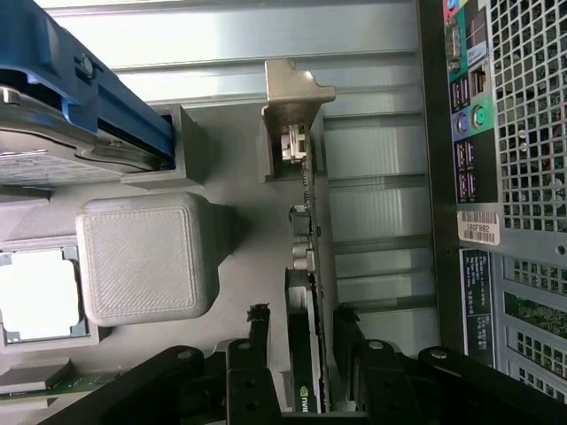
<question>What's the depth of the spot at pixel (117, 49) in this frame, in inches? Reply in plain English.</question>
<answer>The z-distance from the camera to the spot at pixel (117, 49) is 8.5 inches.</answer>
<question>Does the camera see the spot at pixel (446, 57) from a shorter distance than the spot at pixel (110, 265)? Write 1 for yes and 0 for no.</question>
<answer>0</answer>
<question>So which is further, the spot at pixel (33, 43) or the spot at pixel (421, 289)? Reply in plain English.</question>
<answer>Given the spot at pixel (33, 43) and the spot at pixel (421, 289), the farther one from the lens is the spot at pixel (421, 289).</answer>
<question>Report the depth value at the spot at pixel (424, 384). Use inches. Reply in plain English.</question>
<answer>The spot at pixel (424, 384) is at a depth of 3.7 inches.</answer>
<question>camera to the spot at pixel (73, 200) distance pls
Use inches. Reply in plain English.</question>
<answer>The spot at pixel (73, 200) sits 8.1 inches from the camera.</answer>
<question>how far the spot at pixel (33, 43) from the spot at pixel (424, 384)
Use inches. Reply in plain English.</question>
<answer>The vector from the spot at pixel (33, 43) to the spot at pixel (424, 384) has a length of 4.8 inches.</answer>
